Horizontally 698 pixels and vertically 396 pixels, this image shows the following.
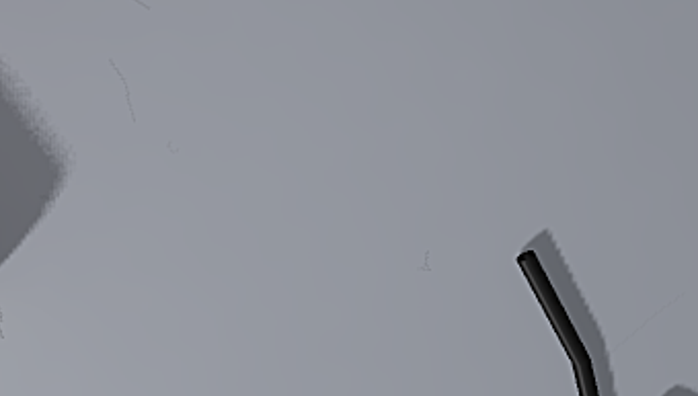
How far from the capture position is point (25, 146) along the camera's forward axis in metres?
0.240

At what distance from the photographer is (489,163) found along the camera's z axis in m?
0.241

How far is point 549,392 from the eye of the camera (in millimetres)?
263

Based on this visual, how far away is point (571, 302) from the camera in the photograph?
25.4 centimetres
